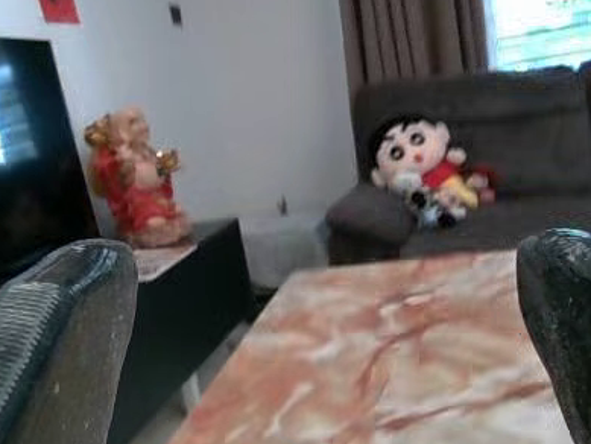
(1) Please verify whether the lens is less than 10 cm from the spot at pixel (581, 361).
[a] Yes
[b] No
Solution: [a] Yes
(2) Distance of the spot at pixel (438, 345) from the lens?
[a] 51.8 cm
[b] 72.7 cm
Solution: [a] 51.8 cm
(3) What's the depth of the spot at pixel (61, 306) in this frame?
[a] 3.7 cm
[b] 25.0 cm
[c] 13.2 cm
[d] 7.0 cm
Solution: [d] 7.0 cm
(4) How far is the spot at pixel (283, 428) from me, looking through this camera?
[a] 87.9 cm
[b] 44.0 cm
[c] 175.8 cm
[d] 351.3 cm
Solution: [b] 44.0 cm
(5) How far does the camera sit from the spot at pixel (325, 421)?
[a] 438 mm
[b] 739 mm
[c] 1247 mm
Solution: [a] 438 mm
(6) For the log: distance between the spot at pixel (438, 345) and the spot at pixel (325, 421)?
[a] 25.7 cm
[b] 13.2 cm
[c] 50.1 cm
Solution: [b] 13.2 cm
